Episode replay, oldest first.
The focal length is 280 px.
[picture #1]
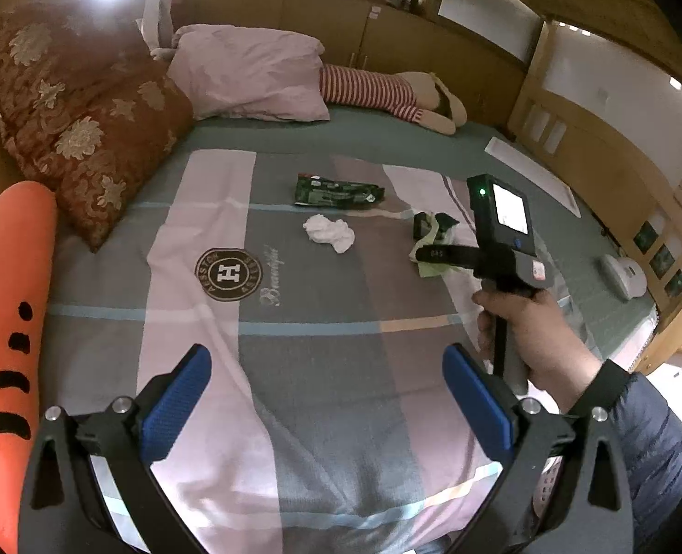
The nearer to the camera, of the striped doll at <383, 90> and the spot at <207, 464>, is the spot at <207, 464>.
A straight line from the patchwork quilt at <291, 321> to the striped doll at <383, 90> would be 37.0 inches long.
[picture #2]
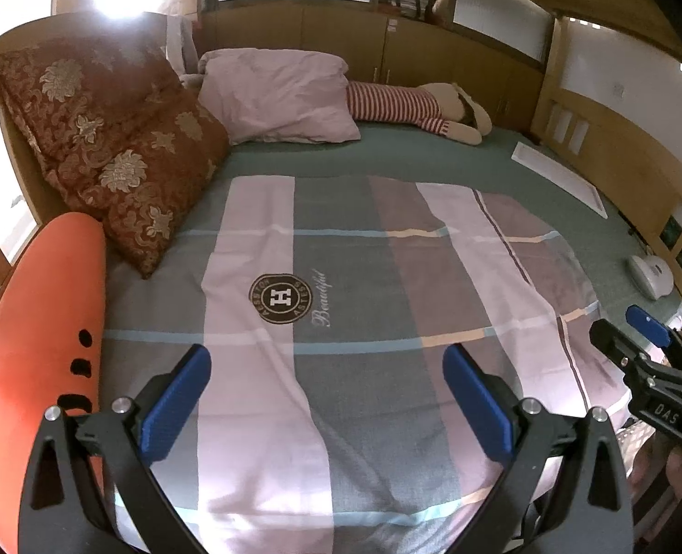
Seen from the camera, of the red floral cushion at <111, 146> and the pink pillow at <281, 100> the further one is the pink pillow.
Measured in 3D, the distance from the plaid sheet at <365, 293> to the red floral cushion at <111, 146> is 17.1 inches.
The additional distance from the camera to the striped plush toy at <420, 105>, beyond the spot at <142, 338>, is 24.1 inches.
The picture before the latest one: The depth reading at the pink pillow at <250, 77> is 23.4 inches.
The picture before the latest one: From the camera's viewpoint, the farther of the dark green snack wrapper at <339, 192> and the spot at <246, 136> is the spot at <246, 136>.
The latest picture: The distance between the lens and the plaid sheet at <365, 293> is 15.0 inches.
